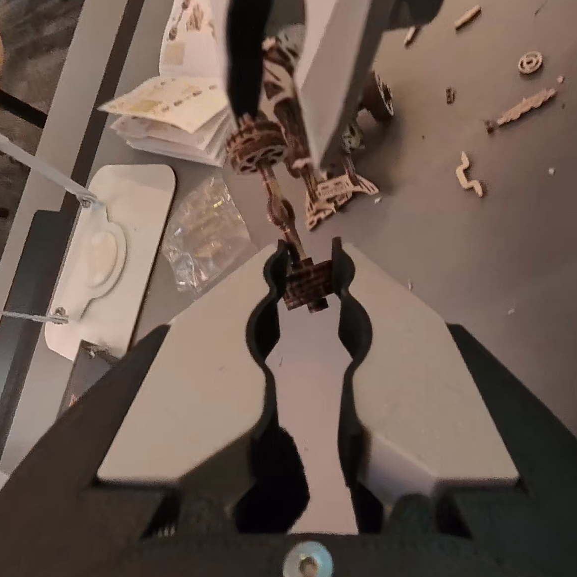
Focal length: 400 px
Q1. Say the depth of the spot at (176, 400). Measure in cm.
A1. 7.7 centimetres

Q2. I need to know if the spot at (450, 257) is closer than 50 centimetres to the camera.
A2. Yep

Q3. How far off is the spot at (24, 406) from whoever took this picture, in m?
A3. 0.497 metres

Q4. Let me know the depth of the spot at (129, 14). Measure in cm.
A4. 56.4 centimetres

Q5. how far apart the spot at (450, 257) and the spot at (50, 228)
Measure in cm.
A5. 52.6 centimetres

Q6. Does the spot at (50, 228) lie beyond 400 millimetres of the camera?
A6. Yep

